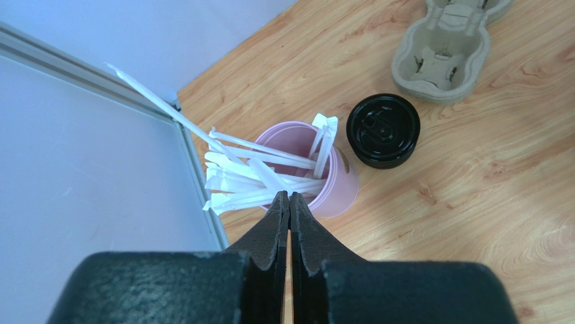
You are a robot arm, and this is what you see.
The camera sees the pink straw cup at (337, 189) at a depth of 342mm.
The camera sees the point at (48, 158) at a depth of 375mm.
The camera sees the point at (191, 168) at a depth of 623mm.
